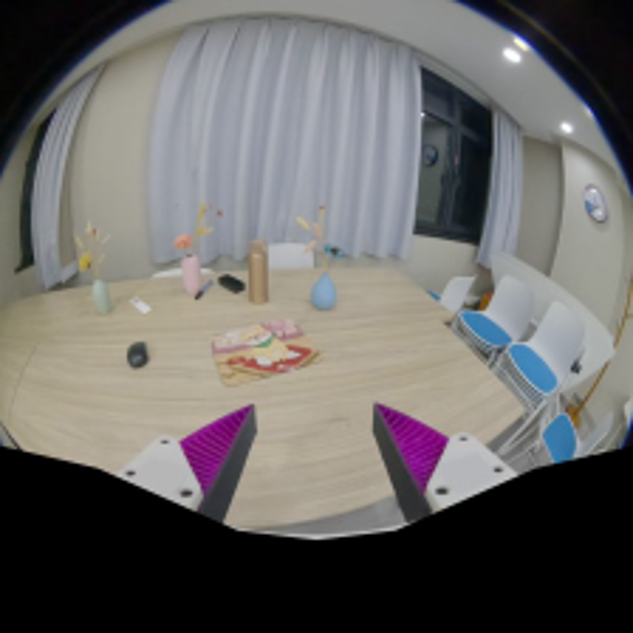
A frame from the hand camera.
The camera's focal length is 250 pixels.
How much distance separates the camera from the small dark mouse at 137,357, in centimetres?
48.7
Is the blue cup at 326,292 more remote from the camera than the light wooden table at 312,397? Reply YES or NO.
YES
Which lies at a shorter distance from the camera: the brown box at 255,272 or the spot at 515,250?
brown box at 255,272
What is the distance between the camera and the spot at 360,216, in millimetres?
1414
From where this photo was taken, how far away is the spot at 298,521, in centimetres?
27.7
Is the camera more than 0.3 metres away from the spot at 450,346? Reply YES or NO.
YES
